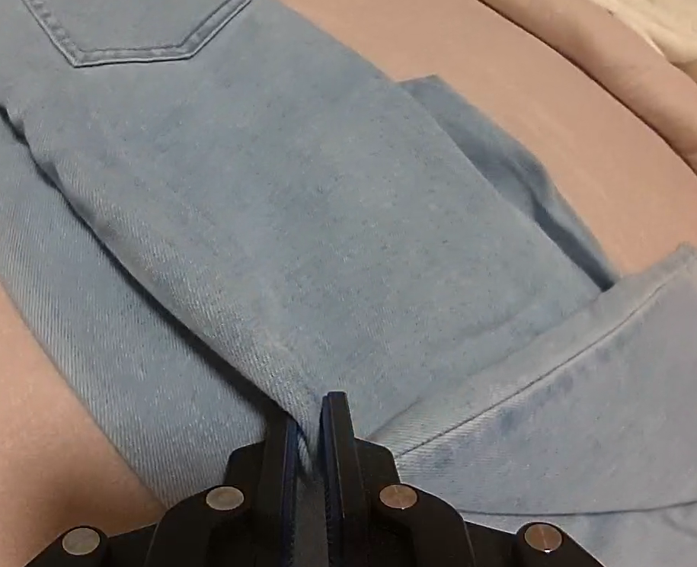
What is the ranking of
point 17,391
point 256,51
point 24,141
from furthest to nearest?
1. point 256,51
2. point 24,141
3. point 17,391

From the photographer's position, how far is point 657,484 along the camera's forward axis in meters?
0.149

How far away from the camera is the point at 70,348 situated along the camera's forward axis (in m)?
0.109

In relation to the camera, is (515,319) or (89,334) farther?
(515,319)

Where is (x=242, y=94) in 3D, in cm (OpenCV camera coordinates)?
(-4.1, -7.6, 17.5)

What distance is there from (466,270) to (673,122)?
0.425 m

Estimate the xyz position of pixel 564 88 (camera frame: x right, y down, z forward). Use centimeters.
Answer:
(20.5, -18.0, 38.0)

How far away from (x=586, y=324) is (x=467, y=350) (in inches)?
2.53

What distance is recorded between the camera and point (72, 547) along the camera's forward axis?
0.055 m

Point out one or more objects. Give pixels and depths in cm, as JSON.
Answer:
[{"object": "jeans", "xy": [236, 192], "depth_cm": 15.2}]

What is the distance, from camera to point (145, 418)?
4.18 inches

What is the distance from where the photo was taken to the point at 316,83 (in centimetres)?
18.5

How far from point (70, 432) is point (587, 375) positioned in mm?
170

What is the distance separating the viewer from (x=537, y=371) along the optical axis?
5.80 inches

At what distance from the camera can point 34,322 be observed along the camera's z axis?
0.366 feet

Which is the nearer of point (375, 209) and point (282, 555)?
point (282, 555)

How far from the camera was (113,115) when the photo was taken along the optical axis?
0.150 metres

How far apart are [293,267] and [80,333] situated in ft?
0.215
